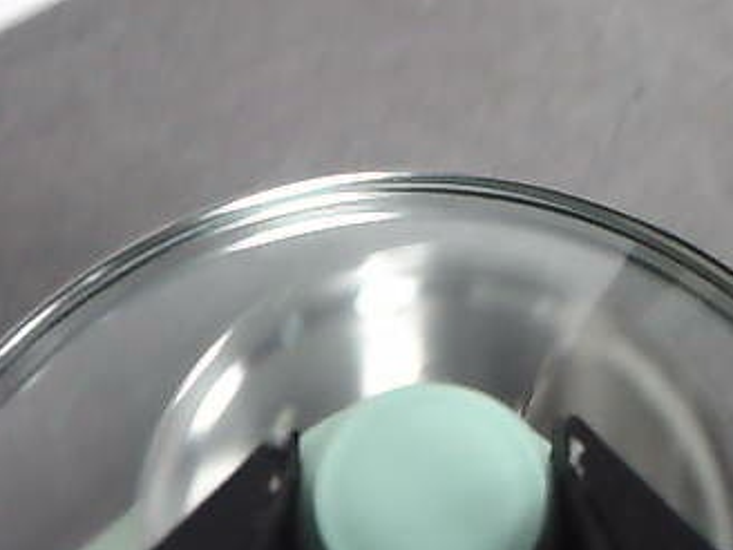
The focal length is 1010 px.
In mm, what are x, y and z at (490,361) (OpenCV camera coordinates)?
(22, 15, 181)

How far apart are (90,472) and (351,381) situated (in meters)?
0.046

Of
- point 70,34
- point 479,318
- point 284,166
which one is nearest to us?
point 479,318

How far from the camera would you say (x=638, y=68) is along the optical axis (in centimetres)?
55.2

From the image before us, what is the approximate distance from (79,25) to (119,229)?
0.156 metres

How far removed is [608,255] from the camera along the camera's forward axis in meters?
0.182

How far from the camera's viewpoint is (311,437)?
11.8cm

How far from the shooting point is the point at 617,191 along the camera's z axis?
1.646ft

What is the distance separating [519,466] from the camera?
112mm

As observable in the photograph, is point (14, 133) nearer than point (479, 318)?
No

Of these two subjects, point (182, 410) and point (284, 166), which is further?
point (284, 166)

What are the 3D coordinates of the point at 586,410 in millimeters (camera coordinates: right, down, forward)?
(36, 22, 168)

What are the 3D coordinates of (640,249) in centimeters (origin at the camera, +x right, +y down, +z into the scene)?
(5.0, -0.5, 18.1)

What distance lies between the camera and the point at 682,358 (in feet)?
0.554

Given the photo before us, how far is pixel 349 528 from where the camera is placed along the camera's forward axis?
0.107m

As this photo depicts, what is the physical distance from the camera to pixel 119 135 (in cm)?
53.2

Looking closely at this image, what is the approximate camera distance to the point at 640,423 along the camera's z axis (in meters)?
0.164

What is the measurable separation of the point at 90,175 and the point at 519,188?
36.9 centimetres

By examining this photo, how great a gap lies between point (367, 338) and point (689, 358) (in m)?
0.056

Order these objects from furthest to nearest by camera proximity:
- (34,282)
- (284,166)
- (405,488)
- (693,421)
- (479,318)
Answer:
1. (284,166)
2. (34,282)
3. (479,318)
4. (693,421)
5. (405,488)

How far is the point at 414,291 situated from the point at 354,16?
425mm

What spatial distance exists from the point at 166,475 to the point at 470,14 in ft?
1.490
